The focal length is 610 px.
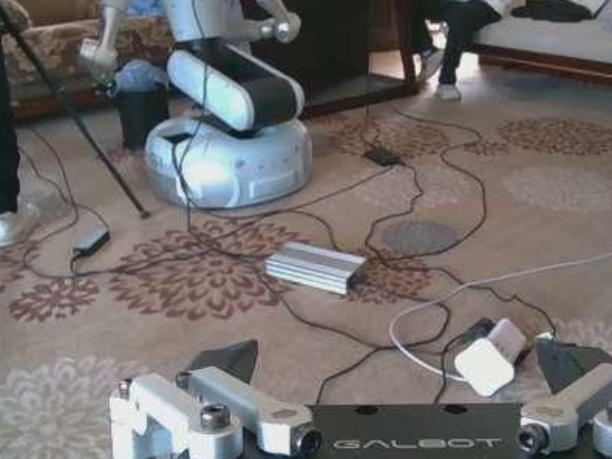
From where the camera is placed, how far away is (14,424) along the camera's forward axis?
1.24 metres

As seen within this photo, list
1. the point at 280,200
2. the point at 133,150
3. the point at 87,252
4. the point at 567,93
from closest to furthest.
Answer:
the point at 87,252, the point at 280,200, the point at 133,150, the point at 567,93

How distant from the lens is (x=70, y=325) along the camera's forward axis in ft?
5.06

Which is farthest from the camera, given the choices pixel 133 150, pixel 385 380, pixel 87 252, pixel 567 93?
pixel 567 93

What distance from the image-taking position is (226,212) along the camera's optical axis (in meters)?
2.10

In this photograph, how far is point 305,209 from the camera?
210.4cm

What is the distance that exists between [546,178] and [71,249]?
168.3cm

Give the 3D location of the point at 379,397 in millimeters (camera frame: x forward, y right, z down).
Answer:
(1244, 152, 344)

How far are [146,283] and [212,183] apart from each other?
1.559ft

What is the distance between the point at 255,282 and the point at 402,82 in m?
2.17

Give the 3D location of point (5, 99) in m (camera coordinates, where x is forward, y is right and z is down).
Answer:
(1.786, -0.841, -0.367)

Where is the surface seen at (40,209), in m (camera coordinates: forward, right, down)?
(2.186, -0.905, -0.071)

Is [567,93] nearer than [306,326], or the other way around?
[306,326]

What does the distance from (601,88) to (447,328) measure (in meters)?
2.78

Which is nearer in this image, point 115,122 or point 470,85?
point 115,122

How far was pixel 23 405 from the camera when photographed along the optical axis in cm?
128.8

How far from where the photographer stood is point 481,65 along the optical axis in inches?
164.34

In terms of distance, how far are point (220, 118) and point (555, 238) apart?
114.0 cm

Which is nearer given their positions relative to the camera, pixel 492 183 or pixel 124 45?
pixel 492 183

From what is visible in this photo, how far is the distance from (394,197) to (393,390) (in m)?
1.02

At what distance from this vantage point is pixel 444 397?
123.0 centimetres

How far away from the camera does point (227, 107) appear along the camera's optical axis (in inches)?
77.24

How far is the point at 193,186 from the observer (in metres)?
2.06
